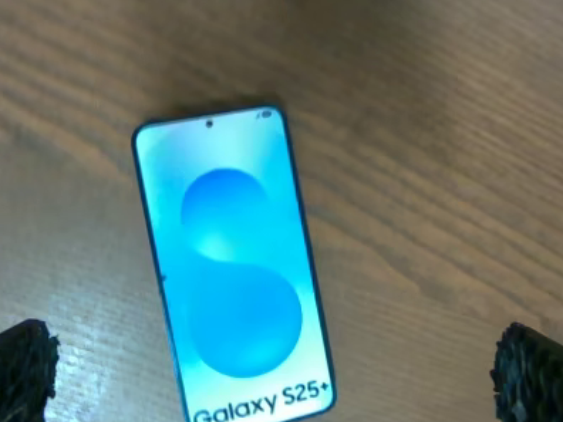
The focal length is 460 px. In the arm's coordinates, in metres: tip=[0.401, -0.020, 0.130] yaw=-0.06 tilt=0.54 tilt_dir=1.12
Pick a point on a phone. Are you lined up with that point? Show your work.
Phone: at (221, 192)
Spot straight below the gripper: (215, 264)
Error right in the image ≈ 0.003 m
Error up in the image ≈ 0.035 m
Image right, in the arm's axes = (cos(yaw), sin(yaw)) = (cos(-0.06), sin(-0.06)) = (0.998, -0.060)
Image up, in the arm's axes = (-sin(yaw), cos(yaw)) = (0.060, 0.998)
Move = error right · image right + error up · image up = 0.003 · (0.998, -0.060) + 0.035 · (0.060, 0.998) = (0.005, 0.035) m
Goal = tip + move = (0.401, -0.020) + (0.005, 0.035) = (0.406, 0.015) m
Distance to move = √(0.005² + 0.035²) = 0.035 m
Lined up (within 0.02 m)? 0.035 ≥ 0.02, so no
